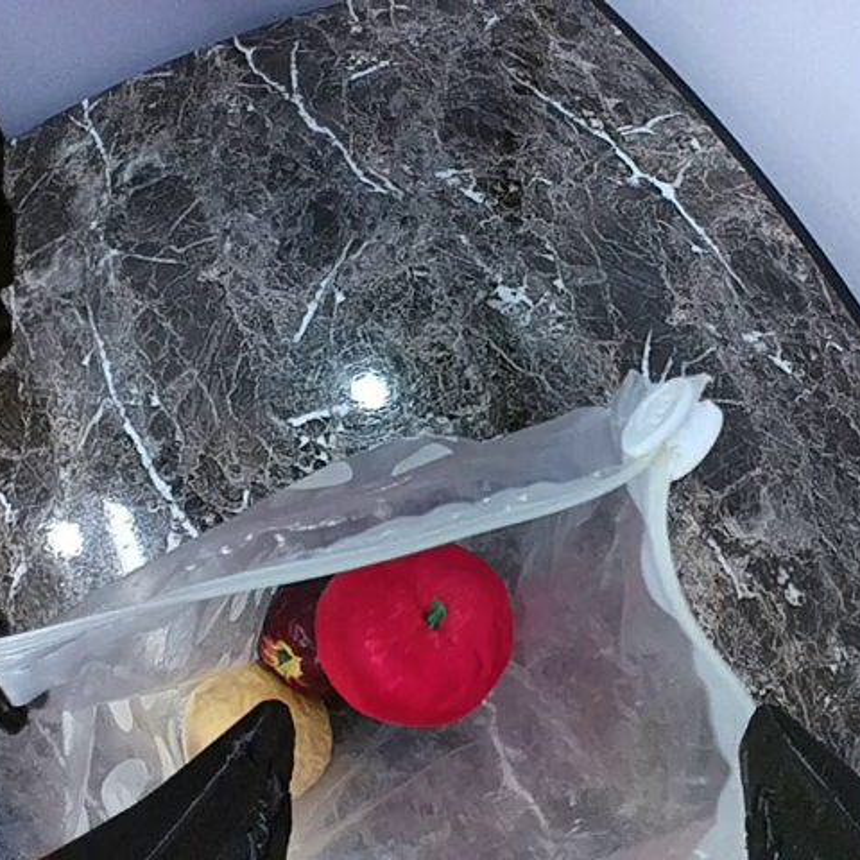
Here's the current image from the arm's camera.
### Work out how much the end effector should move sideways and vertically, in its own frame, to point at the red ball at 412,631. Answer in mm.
36 millimetres left / 60 millimetres down

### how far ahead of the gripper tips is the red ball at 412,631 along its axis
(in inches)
around 3.5 inches

